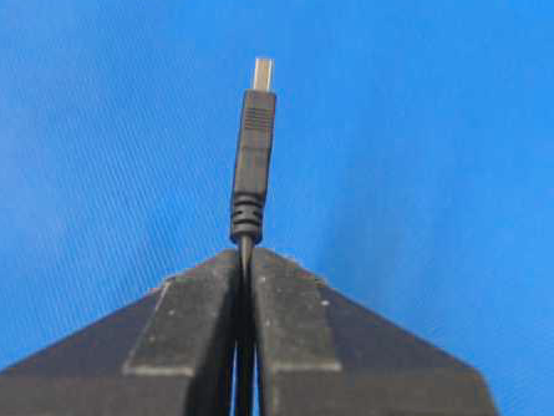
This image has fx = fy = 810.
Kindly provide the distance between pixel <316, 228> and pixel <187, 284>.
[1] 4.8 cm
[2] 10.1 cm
[2]

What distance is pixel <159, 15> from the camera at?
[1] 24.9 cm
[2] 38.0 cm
[1]

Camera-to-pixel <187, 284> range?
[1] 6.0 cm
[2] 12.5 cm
[2]

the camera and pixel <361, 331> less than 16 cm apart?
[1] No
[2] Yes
[2]

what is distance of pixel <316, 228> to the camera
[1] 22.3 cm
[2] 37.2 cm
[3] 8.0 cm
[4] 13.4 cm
[1]

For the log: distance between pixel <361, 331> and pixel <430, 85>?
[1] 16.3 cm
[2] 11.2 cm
[1]

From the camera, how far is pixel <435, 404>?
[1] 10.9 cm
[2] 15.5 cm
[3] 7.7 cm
[3]

